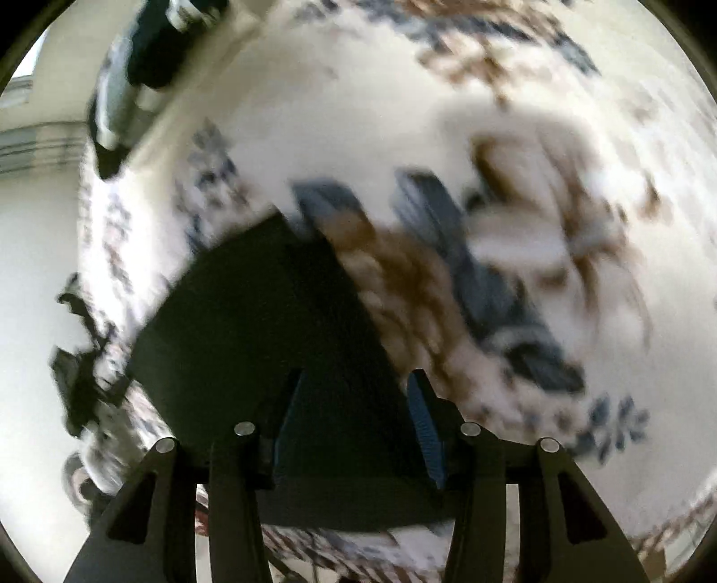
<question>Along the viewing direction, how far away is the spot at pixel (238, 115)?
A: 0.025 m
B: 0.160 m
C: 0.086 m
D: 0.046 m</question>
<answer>B: 0.160 m</answer>
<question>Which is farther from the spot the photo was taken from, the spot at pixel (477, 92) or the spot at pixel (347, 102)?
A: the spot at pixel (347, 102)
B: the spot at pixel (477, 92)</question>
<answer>A: the spot at pixel (347, 102)</answer>
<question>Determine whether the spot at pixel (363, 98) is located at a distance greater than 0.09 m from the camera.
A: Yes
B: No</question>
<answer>A: Yes</answer>
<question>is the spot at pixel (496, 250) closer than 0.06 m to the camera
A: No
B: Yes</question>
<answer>A: No</answer>
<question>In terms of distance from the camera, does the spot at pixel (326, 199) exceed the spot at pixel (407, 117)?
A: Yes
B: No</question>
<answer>A: Yes</answer>
